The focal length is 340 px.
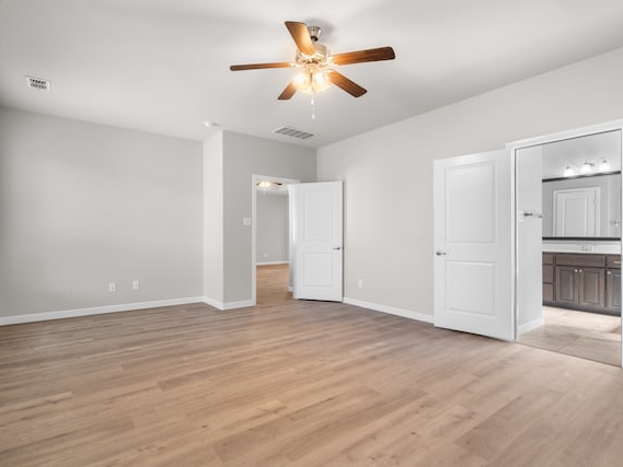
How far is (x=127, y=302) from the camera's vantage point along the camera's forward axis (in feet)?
16.6

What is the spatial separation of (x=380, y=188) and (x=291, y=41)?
2.79 metres

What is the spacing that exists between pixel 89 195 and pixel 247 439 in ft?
14.4

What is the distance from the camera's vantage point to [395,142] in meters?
4.91

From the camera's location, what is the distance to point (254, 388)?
8.26ft

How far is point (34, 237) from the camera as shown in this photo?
14.4ft

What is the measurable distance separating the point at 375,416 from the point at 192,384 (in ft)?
4.58

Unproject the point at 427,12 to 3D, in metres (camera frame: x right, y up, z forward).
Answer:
(0.85, 1.61, 2.48)

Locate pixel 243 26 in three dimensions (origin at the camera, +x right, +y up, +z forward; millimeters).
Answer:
(-528, 1606, 2609)

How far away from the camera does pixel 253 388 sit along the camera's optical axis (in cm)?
252

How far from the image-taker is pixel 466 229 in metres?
3.99

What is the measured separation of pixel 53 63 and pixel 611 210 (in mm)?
7451

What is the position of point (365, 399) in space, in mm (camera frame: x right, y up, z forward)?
(373, -1159, 2358)

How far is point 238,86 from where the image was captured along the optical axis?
3644 millimetres

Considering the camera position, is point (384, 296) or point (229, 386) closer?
point (229, 386)

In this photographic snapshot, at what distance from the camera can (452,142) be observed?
4254mm

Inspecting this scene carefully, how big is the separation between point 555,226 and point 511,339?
3102 millimetres

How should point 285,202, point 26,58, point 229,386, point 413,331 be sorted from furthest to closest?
1. point 285,202
2. point 413,331
3. point 26,58
4. point 229,386

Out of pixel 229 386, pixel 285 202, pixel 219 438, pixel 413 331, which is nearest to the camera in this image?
pixel 219 438

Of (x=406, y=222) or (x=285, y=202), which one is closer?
(x=406, y=222)

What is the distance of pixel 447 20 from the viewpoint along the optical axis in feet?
8.42

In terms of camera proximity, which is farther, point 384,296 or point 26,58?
point 384,296

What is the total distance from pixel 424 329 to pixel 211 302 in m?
3.27
